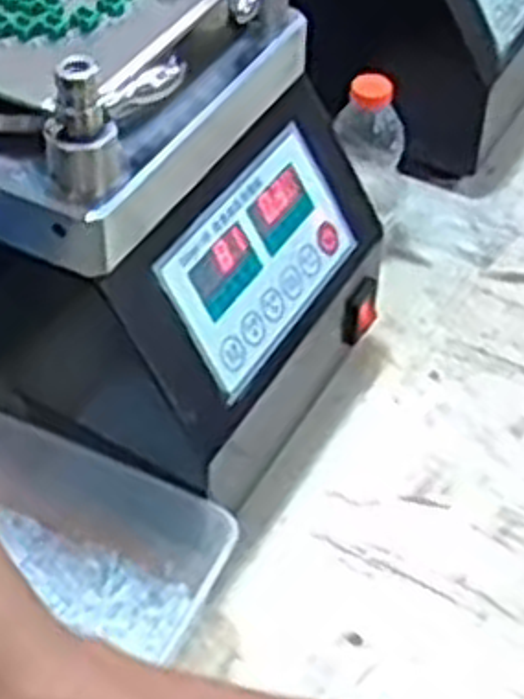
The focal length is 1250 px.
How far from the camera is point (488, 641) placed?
704 mm

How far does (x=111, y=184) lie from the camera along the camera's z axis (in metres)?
0.587

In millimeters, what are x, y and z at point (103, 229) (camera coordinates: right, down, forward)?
(-74, -56, 580)

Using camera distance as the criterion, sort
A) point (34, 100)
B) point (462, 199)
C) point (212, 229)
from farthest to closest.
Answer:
1. point (462, 199)
2. point (212, 229)
3. point (34, 100)

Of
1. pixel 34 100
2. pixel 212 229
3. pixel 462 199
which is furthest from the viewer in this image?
pixel 462 199

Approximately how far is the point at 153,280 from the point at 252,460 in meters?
0.189

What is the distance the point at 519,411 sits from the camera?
2.709ft

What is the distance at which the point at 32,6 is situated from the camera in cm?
61.7

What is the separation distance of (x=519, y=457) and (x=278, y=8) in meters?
0.315

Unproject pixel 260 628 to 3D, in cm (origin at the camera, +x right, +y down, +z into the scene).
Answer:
(-0.2, 15.0, 69.9)

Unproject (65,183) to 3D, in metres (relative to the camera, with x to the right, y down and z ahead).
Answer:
(-0.092, -0.077, 0.574)

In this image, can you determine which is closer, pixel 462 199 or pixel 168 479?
pixel 168 479

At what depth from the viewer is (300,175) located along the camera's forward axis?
2.382 feet

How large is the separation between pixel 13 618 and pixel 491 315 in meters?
0.540

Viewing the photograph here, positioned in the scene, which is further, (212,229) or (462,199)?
(462,199)

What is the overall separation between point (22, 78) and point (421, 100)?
0.472 meters

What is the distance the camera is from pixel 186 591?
2.278 feet

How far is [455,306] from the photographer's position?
0.892m

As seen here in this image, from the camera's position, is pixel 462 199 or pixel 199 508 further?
pixel 462 199

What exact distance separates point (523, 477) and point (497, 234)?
0.237 meters

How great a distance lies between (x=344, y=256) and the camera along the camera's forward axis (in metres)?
0.750

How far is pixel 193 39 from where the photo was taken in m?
0.689

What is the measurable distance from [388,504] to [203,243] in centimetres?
21.3
